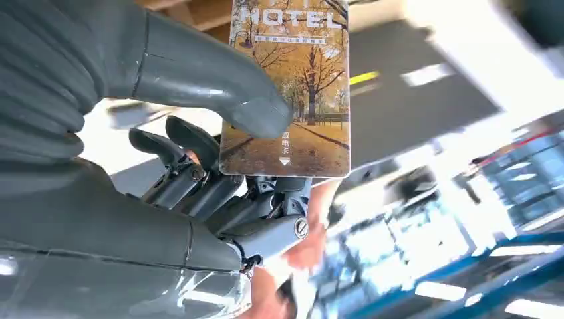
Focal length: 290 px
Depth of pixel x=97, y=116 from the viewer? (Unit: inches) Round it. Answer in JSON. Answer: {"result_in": 19}
